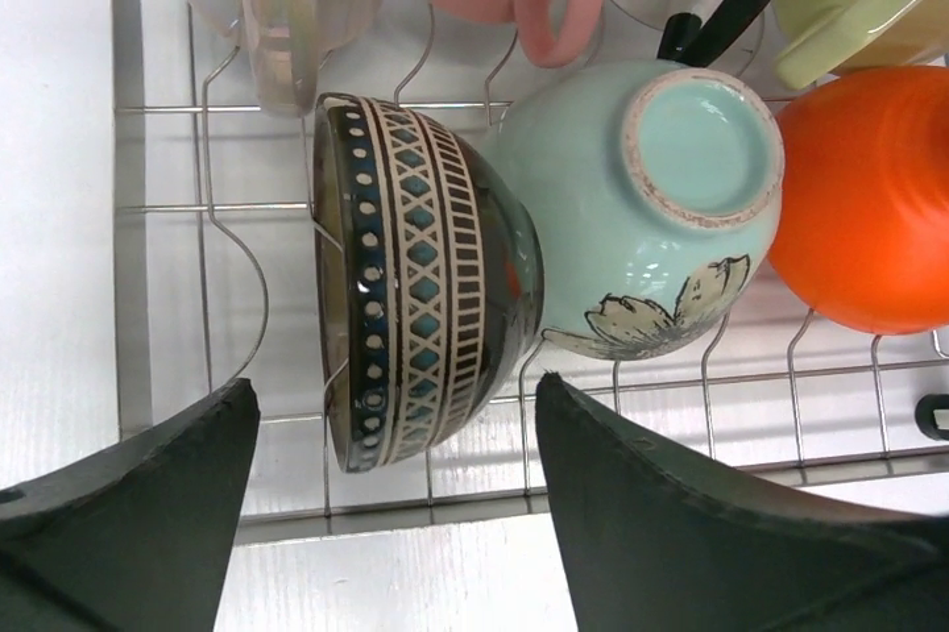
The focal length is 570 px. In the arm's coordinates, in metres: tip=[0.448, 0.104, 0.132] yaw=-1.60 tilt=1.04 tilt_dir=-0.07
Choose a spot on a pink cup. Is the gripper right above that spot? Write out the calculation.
Pink cup: at (554, 49)
Going straight down, the gripper lands at: (395, 380)
Gap right in the picture ≈ 0.058 m
Gap up in the picture ≈ 0.121 m
Picture right, in the arm's axes = (cos(yaw), sin(yaw)) = (cos(-1.60), sin(-1.60)) = (-0.029, -1.000)
Picture up, in the arm's axes = (-sin(yaw), cos(yaw)) = (1.000, -0.029)
Move = gap right × picture right + gap up × picture up = 0.058 × (-0.029, -1.000) + 0.121 × (1.000, -0.029) = (0.119, -0.062) m
Target = tip + move = (0.448, 0.104) + (0.119, -0.062) = (0.567, 0.042) m
Distance to move = √(0.119² + (-0.062)²) = 0.134 m
Lined up (within 0.02 m)? 0.134 ≥ 0.02, so no
